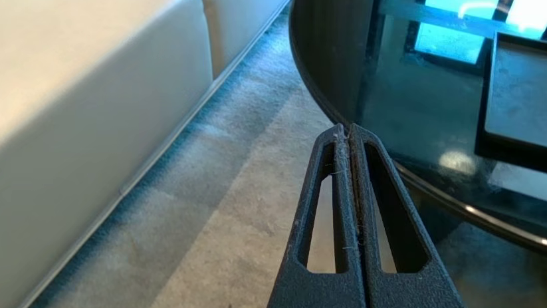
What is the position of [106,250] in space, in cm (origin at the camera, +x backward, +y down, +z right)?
(-93.7, 20.4, -34.9)

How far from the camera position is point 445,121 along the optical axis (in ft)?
1.78

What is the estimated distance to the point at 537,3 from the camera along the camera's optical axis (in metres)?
0.75

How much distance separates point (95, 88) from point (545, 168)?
2.116 feet

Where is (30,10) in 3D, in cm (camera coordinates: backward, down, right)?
(-78.6, -24.7, -41.7)

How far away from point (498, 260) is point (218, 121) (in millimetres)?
772

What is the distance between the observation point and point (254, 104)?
1.25 metres

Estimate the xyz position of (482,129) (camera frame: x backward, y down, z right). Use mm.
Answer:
(-514, -30, 257)

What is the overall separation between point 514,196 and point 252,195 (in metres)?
0.65

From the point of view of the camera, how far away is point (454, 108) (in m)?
0.56

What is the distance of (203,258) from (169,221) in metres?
0.13

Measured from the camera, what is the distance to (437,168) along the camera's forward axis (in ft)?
1.60

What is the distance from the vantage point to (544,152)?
48.6cm

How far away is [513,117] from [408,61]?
6.79 inches

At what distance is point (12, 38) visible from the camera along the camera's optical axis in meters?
0.72

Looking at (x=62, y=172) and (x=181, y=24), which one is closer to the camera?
(x=62, y=172)

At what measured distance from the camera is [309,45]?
2.189 feet

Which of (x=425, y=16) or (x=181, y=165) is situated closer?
(x=425, y=16)

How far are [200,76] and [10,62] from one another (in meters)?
0.42

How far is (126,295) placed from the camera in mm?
865

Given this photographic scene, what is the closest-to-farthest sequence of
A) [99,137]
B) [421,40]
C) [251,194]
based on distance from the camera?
[421,40]
[99,137]
[251,194]

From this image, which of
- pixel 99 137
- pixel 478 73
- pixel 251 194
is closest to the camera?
pixel 478 73
